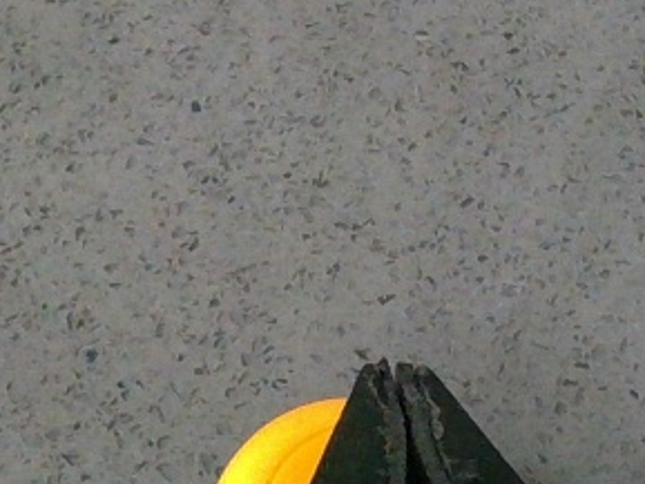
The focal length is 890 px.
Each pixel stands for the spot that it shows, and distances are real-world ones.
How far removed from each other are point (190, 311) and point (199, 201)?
0.03 meters

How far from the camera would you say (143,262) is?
8.05 inches

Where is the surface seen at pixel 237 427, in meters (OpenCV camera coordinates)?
(-0.018, 0.039, 0.188)

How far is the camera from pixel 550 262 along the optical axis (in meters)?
0.21

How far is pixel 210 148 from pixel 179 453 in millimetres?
75

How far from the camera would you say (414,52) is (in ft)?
0.76

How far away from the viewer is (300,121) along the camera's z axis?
0.729 feet

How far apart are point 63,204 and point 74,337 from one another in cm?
3.4

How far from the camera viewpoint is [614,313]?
201 mm

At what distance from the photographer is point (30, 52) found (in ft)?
0.76

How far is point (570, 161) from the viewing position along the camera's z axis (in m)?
0.22

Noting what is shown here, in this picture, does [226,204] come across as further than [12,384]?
Yes

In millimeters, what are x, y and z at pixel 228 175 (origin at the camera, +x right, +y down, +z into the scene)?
(-23, -16, 215)

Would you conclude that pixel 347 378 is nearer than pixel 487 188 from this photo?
Yes

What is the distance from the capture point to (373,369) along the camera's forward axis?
97mm

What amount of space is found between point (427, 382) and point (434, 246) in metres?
0.12

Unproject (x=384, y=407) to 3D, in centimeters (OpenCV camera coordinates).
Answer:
(0.6, 1.6, 8.9)

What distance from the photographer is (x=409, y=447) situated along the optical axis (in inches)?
3.31

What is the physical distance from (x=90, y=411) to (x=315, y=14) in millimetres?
119

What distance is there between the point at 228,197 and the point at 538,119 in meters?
0.08
